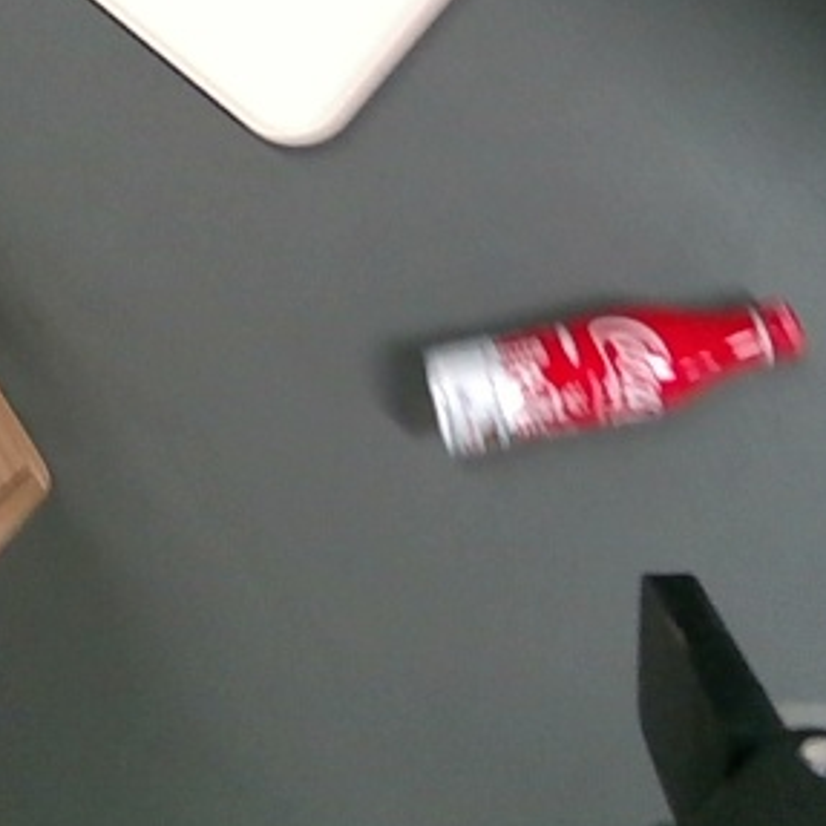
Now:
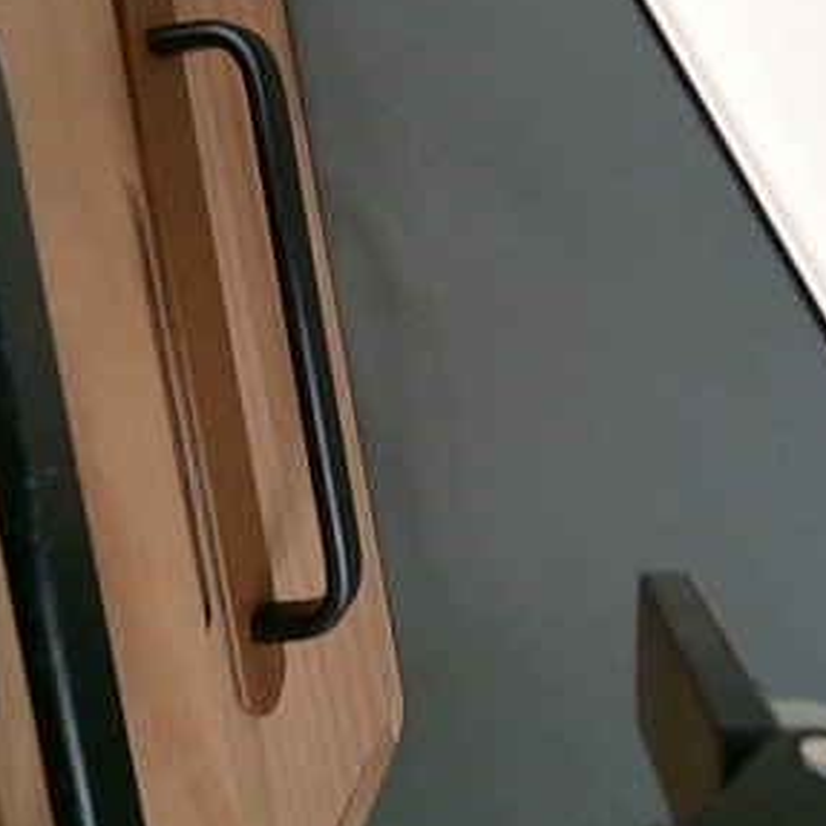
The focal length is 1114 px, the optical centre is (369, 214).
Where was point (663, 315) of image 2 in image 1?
[107, 129]
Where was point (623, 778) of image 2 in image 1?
[211, 451]
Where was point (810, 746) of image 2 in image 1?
on the gripper
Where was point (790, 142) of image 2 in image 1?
out of view
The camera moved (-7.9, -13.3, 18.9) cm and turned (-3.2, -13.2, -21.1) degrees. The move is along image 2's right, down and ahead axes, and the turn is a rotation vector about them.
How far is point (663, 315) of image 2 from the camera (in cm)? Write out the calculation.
Match in image 1: (107, 129)
Lens distortion: small
Without the rotation = (107, 129) rotated by (3.2, 13.2, 21.1) degrees = (420, 29)
Shift in y = 29 - 315 = -286 px
Pixels from centre = 29 - 214 = -185 px
Depth = (focal length * move down - pixels from centre * move ahead) / shift = (1114 * (-13.3) - (-185) * 18.9) / (-286) = (-14816.2 - (-3496.5)) / (-286) = -11319.7 / (-286) = 39.6 cm
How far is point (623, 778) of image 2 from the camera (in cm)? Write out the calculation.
Match in image 1: (211, 451)
Lens distortion: small
Without the rotation = (211, 451) rotated by (3.2, 13.2, 21.1) degrees = (402, 360)
Shift in y = 360 - 778 = -418 px
Pixels from centre = 360 - 214 = 146 px
Depth = (focal length * move down - pixels from centre * move ahead) / shift = (1114 * (-13.3) - 146 * 18.9) / (-418) = (-14816.2 - 2759.4) / (-418) = -17575.6 / (-418) = 42.0 cm
